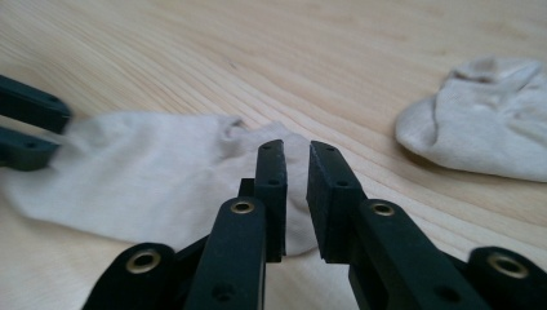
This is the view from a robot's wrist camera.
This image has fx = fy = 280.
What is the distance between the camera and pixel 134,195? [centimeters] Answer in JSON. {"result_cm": 14.5}
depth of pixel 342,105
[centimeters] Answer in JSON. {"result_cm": 18.7}
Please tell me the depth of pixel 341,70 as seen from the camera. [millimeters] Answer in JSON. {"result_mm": 208}
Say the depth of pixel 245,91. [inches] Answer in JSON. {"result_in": 7.7}
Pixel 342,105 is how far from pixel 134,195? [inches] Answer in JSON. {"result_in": 5.4}
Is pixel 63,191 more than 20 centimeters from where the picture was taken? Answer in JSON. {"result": false}
